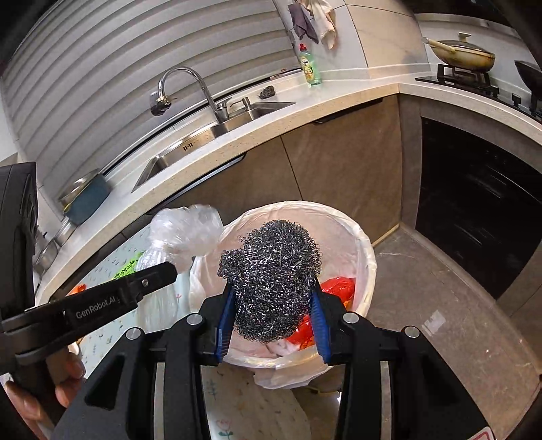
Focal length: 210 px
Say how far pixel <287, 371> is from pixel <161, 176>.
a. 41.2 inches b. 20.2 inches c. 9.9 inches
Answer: b
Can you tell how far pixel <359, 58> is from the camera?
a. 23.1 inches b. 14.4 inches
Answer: a
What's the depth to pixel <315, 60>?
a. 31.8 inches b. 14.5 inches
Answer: a
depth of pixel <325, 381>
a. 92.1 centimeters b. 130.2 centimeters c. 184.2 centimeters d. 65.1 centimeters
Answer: d
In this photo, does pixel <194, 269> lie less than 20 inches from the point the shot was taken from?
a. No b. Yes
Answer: b
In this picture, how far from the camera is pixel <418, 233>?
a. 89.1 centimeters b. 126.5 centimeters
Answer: a
